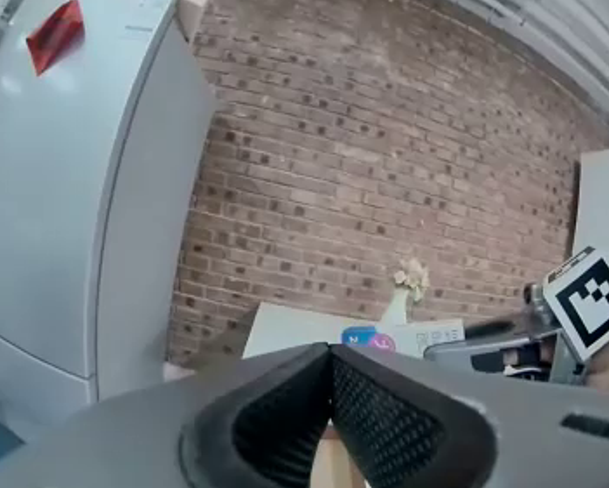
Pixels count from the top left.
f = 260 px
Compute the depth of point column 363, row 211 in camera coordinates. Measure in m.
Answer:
1.072 m
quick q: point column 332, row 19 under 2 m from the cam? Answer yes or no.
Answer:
yes
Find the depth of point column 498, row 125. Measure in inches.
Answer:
42.8 in
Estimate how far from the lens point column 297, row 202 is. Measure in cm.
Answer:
104.5 cm
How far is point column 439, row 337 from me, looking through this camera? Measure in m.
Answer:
0.238 m
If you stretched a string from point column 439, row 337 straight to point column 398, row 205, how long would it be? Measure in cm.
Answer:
92.6 cm
